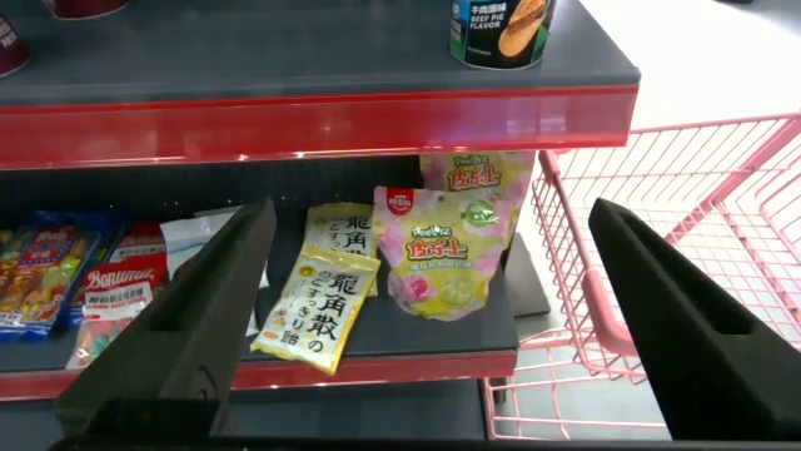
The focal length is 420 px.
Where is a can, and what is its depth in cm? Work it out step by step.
Pixel: (498, 26)
Endpoints: (451, 34), (548, 34)
Span in pixels = 548 - 451 = 97 px
True span ≈ 6.2 cm
Distance from the camera = focal length · true span / span in pixels = 420 · 6.2 / 97 = 26.8 cm
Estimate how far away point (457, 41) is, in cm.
27.5
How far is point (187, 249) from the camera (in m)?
0.653
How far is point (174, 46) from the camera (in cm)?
30.9
